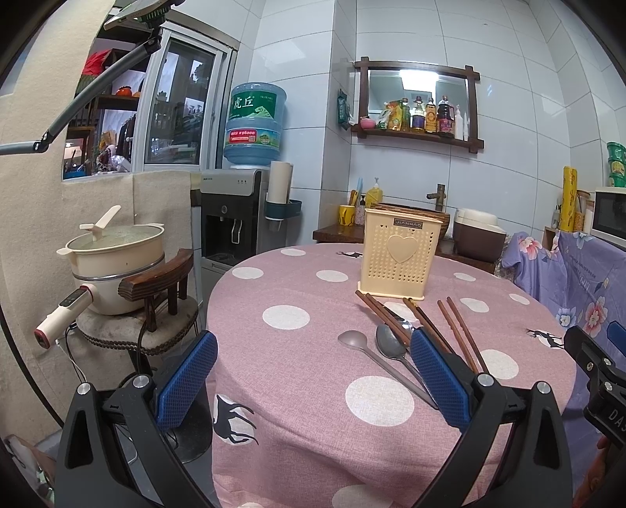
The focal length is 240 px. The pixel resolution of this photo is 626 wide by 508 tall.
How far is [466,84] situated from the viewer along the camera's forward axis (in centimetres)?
87.8

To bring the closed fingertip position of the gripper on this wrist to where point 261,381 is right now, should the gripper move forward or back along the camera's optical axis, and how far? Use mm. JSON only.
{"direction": "forward", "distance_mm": 85}

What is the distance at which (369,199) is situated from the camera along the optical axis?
1.266 meters

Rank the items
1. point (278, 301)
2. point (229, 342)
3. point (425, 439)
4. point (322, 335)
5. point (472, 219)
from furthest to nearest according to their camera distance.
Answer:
point (472, 219) → point (278, 301) → point (322, 335) → point (229, 342) → point (425, 439)

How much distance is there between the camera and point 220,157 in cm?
106.3

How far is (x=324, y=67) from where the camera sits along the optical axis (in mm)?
861

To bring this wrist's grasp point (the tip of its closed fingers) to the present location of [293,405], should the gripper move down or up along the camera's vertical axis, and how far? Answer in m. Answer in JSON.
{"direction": "down", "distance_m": 0.095}

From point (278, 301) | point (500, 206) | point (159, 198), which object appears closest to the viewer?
point (278, 301)

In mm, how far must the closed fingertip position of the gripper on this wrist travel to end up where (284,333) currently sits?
186

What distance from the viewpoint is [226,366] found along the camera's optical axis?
23.0cm

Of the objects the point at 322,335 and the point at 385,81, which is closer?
the point at 322,335

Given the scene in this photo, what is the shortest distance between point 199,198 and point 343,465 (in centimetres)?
110.5

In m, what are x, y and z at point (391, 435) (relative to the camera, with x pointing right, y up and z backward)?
(0.066, -0.147, -0.157)

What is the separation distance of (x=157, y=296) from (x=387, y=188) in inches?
48.64

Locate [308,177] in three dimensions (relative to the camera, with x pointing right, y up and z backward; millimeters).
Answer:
(-25, 386, -1052)

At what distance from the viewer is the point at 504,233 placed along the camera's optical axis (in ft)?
2.272

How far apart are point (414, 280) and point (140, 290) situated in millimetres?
512

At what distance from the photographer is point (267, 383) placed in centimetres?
21.4

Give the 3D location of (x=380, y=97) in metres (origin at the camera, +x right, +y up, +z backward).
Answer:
(0.403, 0.986, -1.150)

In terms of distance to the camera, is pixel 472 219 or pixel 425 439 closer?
pixel 425 439

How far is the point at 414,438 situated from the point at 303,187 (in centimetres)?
105.7

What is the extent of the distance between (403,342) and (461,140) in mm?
1207

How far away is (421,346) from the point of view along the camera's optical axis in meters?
0.097

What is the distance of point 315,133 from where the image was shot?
97.8 centimetres

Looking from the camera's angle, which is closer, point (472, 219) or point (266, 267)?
point (266, 267)

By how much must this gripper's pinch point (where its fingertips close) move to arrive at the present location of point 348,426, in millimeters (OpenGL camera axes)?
(30, -106, -38)

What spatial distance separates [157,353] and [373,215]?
0.513 meters
